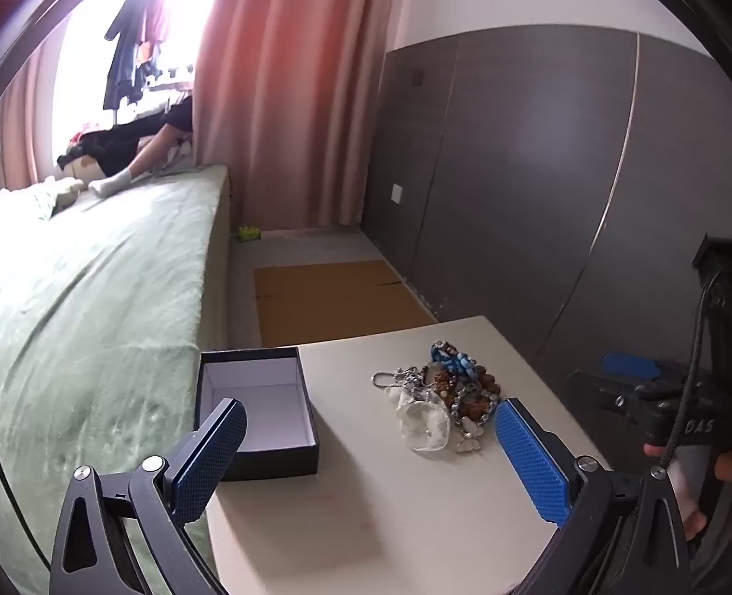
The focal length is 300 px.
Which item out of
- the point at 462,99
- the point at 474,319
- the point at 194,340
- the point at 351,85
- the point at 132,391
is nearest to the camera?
the point at 132,391

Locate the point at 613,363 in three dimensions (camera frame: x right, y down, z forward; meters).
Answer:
(0.210, 0.052, 0.182)

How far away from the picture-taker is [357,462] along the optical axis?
9.98 inches

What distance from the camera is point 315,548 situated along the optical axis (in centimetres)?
17.5

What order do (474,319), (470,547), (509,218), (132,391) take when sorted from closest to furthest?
(470,547) < (132,391) < (474,319) < (509,218)

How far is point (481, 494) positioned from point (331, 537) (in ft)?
0.49

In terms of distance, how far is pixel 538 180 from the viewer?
0.67 meters

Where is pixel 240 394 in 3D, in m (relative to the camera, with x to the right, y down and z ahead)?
(-0.138, 0.105, 0.292)

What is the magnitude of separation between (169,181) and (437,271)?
1234 mm

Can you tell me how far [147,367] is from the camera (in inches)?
11.48

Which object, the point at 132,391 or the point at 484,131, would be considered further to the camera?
the point at 484,131

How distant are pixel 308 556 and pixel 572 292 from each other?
76.1 cm

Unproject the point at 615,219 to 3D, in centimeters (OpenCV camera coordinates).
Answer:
(56.2, -18.6, 47.9)

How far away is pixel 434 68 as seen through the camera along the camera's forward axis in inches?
38.25

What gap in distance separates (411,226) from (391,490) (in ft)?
3.99

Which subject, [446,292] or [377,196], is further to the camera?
[377,196]

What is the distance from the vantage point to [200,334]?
0.39 m

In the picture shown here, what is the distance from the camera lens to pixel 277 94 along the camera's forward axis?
1.20m

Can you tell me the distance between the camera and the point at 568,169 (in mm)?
574

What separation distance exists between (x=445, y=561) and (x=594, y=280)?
26.28 inches

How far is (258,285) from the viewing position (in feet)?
4.06

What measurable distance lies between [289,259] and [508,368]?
1.26 m

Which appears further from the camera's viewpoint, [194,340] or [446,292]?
[446,292]
